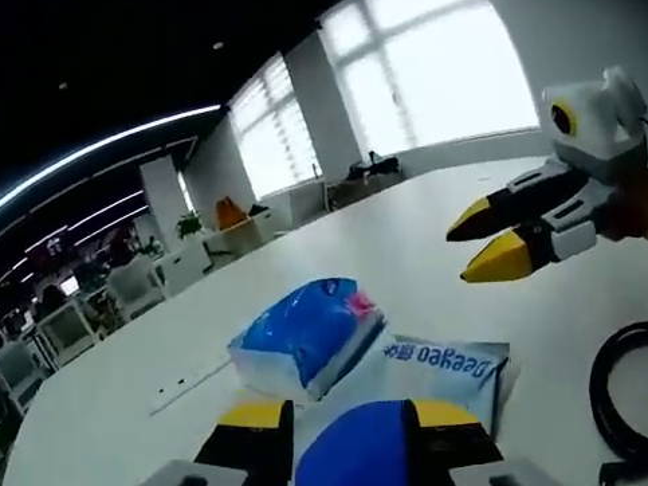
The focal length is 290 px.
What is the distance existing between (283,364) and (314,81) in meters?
3.339

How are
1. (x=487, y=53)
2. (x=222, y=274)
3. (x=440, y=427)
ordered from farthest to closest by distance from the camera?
(x=487, y=53) > (x=222, y=274) > (x=440, y=427)

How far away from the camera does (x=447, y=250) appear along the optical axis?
16.95 inches

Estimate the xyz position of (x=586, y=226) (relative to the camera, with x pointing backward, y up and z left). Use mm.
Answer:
(-123, 16, -167)

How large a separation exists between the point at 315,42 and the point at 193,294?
122.69 inches

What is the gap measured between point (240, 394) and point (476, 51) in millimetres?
2497

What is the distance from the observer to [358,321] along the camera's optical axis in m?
0.270

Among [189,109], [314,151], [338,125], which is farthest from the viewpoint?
[189,109]

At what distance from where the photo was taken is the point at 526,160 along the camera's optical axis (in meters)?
1.135

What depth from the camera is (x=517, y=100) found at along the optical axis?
1552mm

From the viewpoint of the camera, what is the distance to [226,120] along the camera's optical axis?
444.4 cm

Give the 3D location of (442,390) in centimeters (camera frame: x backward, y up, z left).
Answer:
(-16.0, -9.8, -7.8)

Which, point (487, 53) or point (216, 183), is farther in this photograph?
point (216, 183)

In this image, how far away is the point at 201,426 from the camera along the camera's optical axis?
219 millimetres

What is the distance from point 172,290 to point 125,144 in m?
2.908

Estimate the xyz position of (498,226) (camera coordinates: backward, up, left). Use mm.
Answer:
(-206, 17, -146)

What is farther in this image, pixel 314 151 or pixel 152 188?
pixel 152 188

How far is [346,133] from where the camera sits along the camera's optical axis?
2.881 metres

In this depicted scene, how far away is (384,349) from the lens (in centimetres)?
21.9

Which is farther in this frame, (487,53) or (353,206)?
(487,53)

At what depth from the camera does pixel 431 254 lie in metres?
0.440

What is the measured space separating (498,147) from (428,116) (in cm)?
68.3

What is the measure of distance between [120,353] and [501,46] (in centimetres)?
267.1
